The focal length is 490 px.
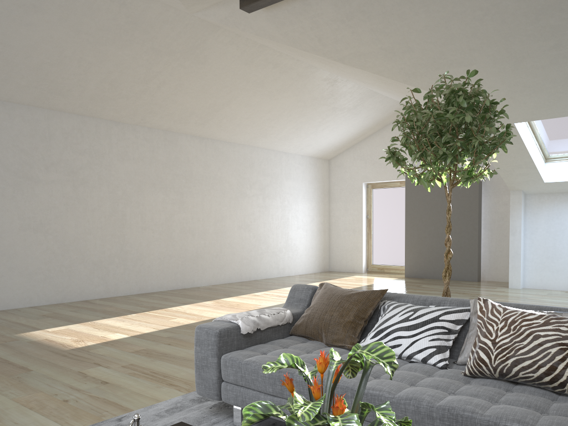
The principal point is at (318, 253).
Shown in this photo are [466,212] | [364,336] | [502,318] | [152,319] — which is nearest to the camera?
[502,318]

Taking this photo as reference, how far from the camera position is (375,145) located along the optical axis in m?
11.4

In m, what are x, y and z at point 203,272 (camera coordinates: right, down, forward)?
(-2.15, 0.35, 9.22)

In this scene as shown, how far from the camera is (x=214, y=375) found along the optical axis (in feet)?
8.64

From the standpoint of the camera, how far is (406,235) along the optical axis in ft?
35.1

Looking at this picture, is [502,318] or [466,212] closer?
[502,318]

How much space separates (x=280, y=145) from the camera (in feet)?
34.5

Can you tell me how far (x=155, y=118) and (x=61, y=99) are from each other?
4.90 feet

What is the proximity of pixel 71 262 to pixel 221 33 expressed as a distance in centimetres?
392

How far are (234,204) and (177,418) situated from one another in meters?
7.33

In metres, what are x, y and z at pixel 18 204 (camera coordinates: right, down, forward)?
(-4.07, -0.67, 6.69)

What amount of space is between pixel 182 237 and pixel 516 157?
574 centimetres

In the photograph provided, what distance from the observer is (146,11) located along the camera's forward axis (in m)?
5.76

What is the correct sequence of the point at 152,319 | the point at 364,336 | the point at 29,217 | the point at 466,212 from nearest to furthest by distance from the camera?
the point at 364,336
the point at 152,319
the point at 29,217
the point at 466,212

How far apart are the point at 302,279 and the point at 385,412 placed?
9.43 m

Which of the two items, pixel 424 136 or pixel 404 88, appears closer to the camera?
pixel 424 136

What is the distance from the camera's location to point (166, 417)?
9.10ft

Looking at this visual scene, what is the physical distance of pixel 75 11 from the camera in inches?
214

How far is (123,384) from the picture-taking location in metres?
3.39

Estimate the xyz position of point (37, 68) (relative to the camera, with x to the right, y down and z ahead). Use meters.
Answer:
(-3.48, -2.30, 6.11)

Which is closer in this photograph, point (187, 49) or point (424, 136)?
point (424, 136)

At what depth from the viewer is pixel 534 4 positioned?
15.5 ft

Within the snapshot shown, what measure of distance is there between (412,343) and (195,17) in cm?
534
